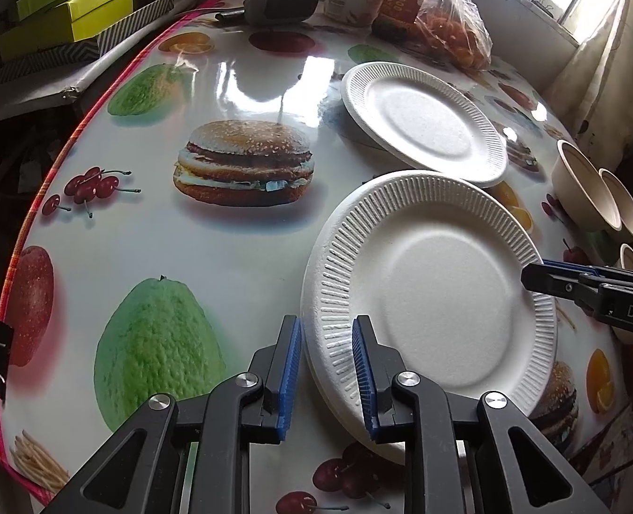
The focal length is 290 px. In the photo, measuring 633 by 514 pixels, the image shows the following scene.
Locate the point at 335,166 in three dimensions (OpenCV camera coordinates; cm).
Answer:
(1.3, -6.3, 19.3)

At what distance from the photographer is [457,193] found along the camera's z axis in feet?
0.555

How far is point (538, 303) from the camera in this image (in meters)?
0.152

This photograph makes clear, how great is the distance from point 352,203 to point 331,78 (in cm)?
18.2

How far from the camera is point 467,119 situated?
25.5 cm

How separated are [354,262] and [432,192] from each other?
0.237 feet

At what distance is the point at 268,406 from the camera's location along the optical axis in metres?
0.073

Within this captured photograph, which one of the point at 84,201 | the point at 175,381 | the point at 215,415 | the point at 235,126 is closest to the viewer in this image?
the point at 215,415

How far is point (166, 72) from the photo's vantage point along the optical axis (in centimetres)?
21.5

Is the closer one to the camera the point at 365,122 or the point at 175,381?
the point at 175,381

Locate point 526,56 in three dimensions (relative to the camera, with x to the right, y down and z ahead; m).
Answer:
(0.578, -0.555, 0.493)

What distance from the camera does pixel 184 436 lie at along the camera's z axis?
6.3 centimetres

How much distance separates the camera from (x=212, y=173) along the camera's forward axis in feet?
0.566

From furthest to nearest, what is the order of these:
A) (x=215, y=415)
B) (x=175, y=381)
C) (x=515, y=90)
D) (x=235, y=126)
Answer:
1. (x=515, y=90)
2. (x=235, y=126)
3. (x=175, y=381)
4. (x=215, y=415)

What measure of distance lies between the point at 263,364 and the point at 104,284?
10.9cm

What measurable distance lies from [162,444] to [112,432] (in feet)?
0.294

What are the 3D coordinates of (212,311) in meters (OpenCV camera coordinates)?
(-0.052, 0.027, 0.136)

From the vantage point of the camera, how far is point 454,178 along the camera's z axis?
168 mm

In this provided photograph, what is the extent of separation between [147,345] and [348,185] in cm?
15.4

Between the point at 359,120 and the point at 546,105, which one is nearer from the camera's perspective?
the point at 359,120

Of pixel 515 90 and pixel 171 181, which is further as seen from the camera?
pixel 515 90

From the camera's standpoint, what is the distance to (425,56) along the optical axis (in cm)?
35.3
